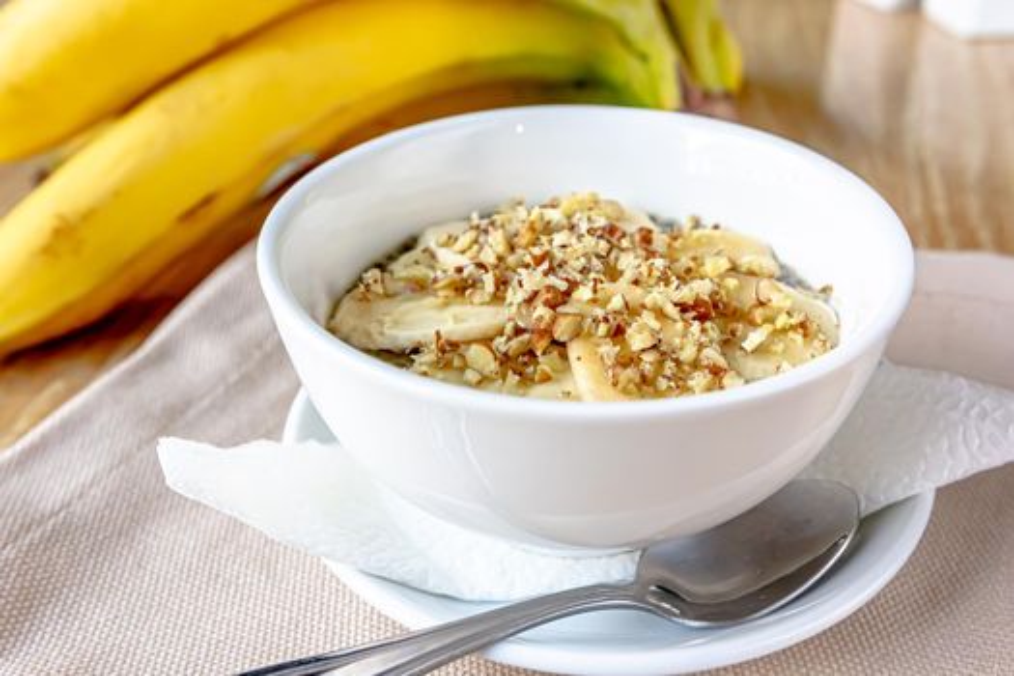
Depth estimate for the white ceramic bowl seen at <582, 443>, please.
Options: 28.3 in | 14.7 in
14.7 in
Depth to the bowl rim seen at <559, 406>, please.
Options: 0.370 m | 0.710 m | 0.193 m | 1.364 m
0.370 m
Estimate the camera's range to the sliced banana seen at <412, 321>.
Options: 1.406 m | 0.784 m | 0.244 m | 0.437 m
0.437 m
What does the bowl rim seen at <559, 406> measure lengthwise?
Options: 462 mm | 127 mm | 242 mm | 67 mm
127 mm
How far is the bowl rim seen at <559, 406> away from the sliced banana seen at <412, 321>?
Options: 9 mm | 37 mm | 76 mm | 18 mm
76 mm
